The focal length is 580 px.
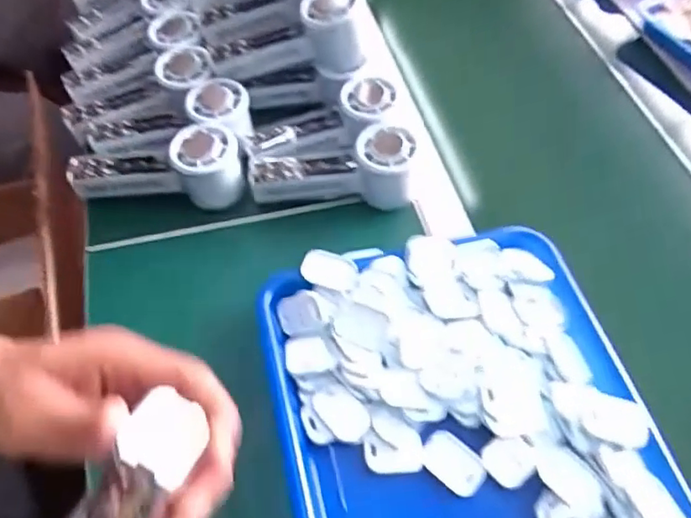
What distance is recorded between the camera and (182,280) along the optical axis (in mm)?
578

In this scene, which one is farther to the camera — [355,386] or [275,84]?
[275,84]

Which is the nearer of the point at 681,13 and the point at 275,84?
the point at 275,84

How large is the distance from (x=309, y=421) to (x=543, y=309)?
0.198 metres

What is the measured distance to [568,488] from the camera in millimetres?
397

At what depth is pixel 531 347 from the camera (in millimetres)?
443

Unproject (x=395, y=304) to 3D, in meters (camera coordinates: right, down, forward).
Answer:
(0.038, 0.034, 0.448)

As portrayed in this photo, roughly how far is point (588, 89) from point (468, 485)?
1.571 m

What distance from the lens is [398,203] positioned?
0.526 m

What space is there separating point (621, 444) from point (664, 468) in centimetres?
2.9

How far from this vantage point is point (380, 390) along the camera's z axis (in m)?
0.419

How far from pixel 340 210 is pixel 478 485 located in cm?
26.1

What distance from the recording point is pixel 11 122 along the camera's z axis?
77.6cm

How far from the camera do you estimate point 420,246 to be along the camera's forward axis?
0.468 meters

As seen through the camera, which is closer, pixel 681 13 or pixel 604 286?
pixel 681 13

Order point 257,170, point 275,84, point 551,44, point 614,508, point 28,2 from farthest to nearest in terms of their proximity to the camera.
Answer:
point 551,44
point 28,2
point 275,84
point 257,170
point 614,508

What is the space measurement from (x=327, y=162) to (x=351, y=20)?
130 millimetres

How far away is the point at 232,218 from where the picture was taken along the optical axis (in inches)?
20.70

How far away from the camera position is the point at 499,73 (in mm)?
1973

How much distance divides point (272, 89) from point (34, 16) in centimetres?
82.6

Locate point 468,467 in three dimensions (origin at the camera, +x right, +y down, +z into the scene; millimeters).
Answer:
(84, 142, 408)

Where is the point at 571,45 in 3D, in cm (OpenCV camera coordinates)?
(62.0, -58.8, 160.7)

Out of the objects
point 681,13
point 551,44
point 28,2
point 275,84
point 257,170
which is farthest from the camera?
point 551,44
